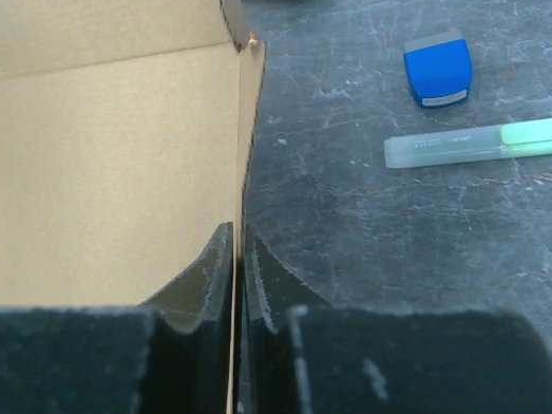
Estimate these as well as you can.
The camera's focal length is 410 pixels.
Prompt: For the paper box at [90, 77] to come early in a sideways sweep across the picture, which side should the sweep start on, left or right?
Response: left

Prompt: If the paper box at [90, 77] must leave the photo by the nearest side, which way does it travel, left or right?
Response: left

